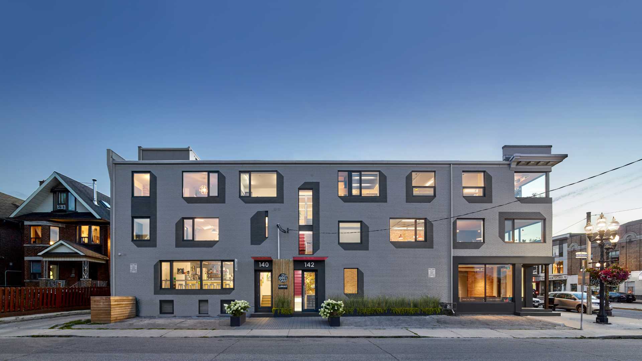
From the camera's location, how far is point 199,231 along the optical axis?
22656 mm

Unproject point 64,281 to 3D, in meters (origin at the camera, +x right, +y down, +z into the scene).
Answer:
(-20.21, 7.96, 30.56)

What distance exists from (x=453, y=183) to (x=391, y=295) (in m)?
7.52

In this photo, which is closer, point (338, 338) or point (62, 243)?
point (338, 338)

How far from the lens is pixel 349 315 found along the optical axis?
21.3 metres

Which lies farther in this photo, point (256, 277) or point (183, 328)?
point (256, 277)

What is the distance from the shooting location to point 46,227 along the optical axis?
103 ft

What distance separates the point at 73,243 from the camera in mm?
30797

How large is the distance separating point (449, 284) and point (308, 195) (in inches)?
378

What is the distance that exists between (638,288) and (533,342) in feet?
146

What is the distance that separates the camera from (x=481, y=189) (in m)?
23.1

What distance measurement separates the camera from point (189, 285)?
22.2 meters

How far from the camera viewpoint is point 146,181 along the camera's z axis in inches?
901

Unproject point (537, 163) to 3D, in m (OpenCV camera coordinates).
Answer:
(12.62, -0.97, 22.69)

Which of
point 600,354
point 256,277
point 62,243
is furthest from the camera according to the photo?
point 62,243

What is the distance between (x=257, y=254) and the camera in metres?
22.2

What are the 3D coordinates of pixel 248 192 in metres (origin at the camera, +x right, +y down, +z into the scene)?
(-4.27, 0.68, 22.91)

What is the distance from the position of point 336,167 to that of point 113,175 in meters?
12.9

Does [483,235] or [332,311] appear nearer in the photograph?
[332,311]

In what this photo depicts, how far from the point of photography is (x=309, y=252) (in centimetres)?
2248

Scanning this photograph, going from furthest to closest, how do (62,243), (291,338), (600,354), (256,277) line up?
(62,243)
(256,277)
(291,338)
(600,354)

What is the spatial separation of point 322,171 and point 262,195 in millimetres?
3785

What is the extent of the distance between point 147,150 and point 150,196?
9.63 ft
